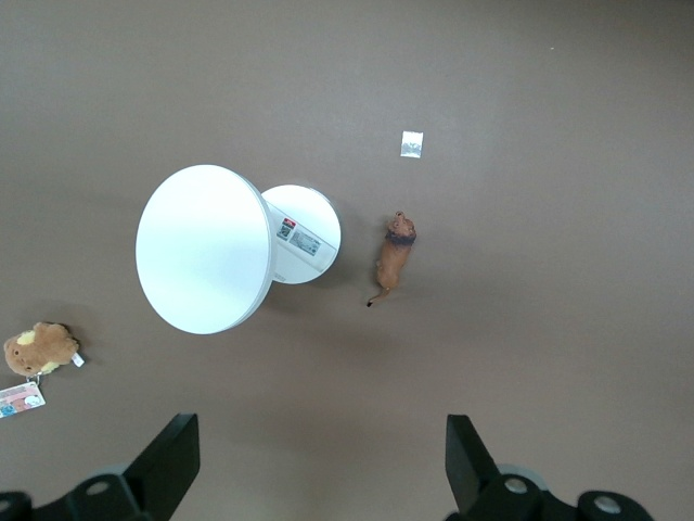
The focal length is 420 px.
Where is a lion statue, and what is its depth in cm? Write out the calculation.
Position in the image: (395, 257)
Endpoints: (379, 257), (404, 264)
Span in pixels = sqrt((404 - 379)^2 + (264 - 257)^2) = 26 px
Real span ≈ 3.0 cm
Depth = focal length * real span / span in pixels = 420 * 3.0 / 26 = 48.5 cm
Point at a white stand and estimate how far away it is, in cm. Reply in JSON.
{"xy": [303, 219], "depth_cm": 48.9}
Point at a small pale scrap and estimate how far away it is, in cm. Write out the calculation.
Position in the image: (411, 144)
Endpoints: (410, 157), (413, 132)
Span in pixels = sqrt((413 - 410)^2 + (157 - 132)^2) = 25 px
Real span ≈ 3.1 cm
Depth = focal length * real span / span in pixels = 420 * 3.1 / 25 = 52.1 cm
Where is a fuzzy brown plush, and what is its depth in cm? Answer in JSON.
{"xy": [39, 346], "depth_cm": 53.3}
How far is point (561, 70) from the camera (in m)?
0.488
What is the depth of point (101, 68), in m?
0.494
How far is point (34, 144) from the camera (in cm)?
51.1
